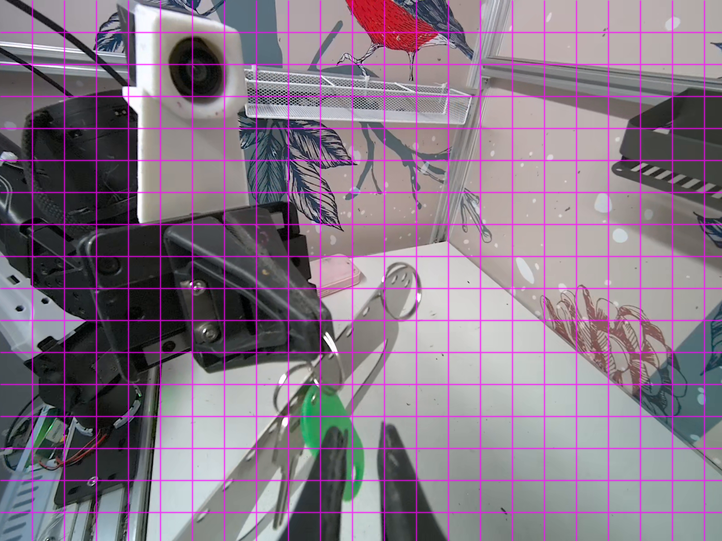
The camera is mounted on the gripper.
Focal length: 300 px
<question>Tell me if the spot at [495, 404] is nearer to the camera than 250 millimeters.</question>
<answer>nope</answer>
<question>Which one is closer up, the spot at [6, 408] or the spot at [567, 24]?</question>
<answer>It's the spot at [6, 408].</answer>
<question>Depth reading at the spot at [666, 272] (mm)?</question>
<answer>488 millimeters from the camera.</answer>
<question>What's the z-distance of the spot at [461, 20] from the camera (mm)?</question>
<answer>Looks like 644 millimeters.</answer>
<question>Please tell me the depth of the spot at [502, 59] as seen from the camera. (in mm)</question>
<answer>643 millimeters or so.</answer>
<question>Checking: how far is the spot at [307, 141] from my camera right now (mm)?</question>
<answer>650 millimeters from the camera.</answer>
